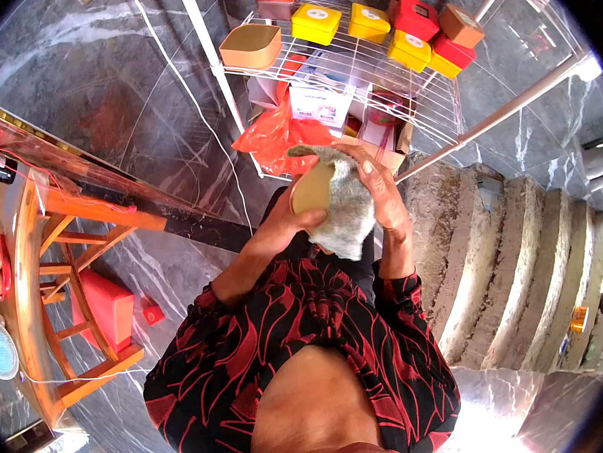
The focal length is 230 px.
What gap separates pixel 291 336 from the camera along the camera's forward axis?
0.246m

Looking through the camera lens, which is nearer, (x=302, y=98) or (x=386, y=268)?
(x=386, y=268)

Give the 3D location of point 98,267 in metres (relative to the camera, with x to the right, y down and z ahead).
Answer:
(-1.318, 0.268, 1.068)

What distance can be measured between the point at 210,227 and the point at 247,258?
128.3 centimetres

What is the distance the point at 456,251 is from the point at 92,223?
87.91 inches

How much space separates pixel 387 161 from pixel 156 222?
1.080 meters

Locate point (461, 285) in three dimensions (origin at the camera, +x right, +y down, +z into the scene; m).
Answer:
(0.852, 0.305, 0.981)

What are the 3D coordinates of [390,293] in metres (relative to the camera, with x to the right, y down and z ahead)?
(0.153, 0.114, 0.364)

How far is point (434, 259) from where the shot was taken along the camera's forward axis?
1.131 metres

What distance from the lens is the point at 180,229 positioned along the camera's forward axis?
1144 millimetres

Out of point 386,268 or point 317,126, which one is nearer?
point 386,268

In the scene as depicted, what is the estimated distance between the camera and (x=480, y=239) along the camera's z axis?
0.973 m

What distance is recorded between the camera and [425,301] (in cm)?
112.6

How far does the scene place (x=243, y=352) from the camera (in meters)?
0.216

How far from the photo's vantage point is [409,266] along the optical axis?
1.102 ft

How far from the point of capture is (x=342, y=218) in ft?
0.875

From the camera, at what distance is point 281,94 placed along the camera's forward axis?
1.536 ft

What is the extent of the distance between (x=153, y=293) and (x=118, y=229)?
17.06 inches

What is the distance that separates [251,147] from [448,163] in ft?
4.163

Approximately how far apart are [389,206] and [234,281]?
0.251 meters
